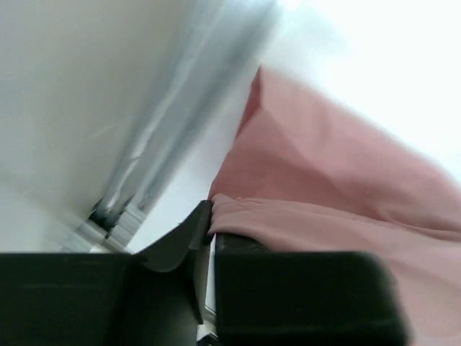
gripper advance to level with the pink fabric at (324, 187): 3.7 cm.
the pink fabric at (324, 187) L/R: Right.
